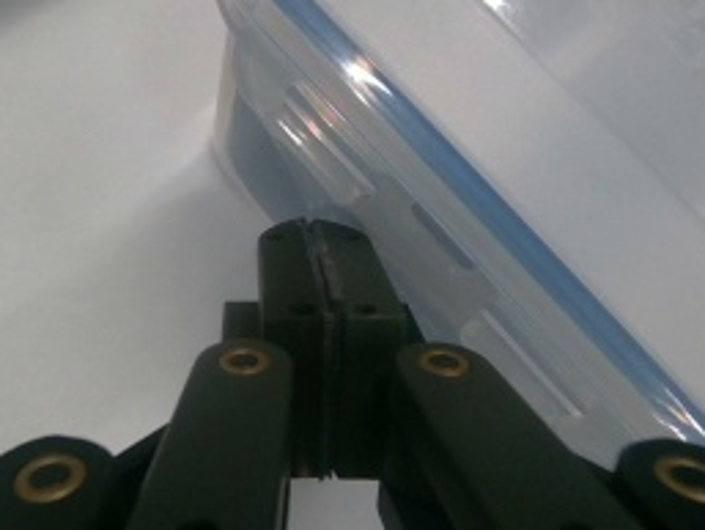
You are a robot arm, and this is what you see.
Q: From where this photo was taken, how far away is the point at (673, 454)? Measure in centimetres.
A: 6.9
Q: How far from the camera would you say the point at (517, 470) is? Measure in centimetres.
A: 6.2
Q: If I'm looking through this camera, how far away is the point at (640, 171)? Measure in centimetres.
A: 18.8
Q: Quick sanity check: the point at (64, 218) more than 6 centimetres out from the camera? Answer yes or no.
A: Yes.
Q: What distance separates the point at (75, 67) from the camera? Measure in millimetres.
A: 142
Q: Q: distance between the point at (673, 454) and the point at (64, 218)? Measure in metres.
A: 0.121
